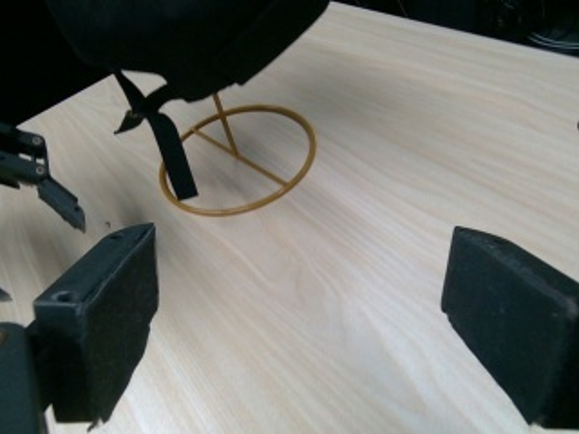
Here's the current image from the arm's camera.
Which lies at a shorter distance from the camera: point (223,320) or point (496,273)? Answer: point (496,273)
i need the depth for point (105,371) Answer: approx. 0.07 m
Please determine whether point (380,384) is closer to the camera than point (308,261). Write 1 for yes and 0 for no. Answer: 1
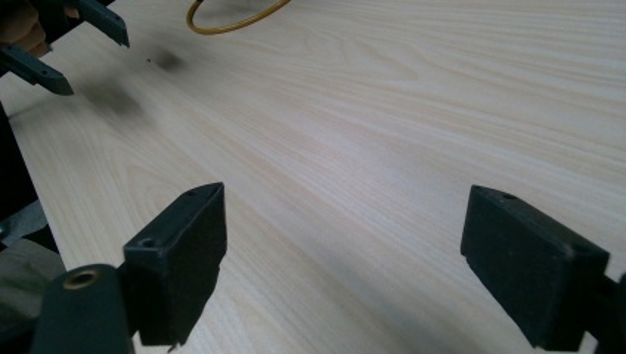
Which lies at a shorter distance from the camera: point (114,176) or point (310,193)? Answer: point (310,193)
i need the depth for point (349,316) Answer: approx. 0.14 m
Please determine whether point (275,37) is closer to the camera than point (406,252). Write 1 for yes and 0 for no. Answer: 0
